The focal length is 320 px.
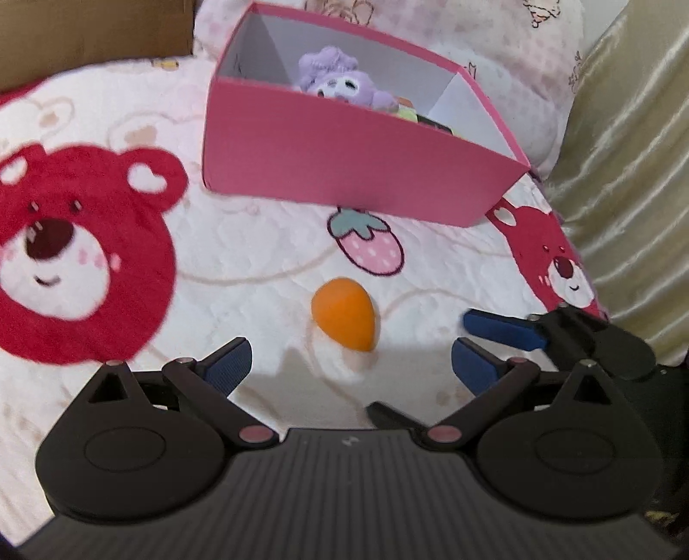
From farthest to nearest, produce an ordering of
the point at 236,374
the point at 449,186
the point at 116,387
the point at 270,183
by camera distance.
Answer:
the point at 449,186
the point at 270,183
the point at 236,374
the point at 116,387

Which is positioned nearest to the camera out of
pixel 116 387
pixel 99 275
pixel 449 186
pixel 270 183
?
pixel 116 387

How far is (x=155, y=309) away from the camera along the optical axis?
0.594 feet

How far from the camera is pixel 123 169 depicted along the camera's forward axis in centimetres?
22.0

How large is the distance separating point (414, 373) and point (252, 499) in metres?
0.196

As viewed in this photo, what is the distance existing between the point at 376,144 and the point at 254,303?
0.142m

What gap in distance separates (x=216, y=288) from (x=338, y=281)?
83 mm

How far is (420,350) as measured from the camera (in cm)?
23.5

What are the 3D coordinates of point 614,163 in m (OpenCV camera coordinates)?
(0.668, -0.257, 0.567)

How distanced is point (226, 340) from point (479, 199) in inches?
10.12

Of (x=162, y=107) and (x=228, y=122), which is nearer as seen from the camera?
(x=228, y=122)

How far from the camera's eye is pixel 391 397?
20.7cm

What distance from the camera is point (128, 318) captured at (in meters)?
0.169

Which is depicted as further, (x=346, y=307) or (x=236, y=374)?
(x=346, y=307)

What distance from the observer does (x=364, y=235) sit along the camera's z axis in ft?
0.915

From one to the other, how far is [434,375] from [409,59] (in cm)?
36.0

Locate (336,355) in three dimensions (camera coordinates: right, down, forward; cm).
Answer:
(-0.8, 6.0, 21.1)

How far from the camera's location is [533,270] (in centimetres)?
34.2

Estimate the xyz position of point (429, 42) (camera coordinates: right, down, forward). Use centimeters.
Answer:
(11.3, -30.8, 35.6)

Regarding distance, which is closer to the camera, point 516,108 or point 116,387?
point 116,387

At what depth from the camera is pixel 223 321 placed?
196mm

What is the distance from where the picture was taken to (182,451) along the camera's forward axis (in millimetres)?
50

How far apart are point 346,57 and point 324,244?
205 mm
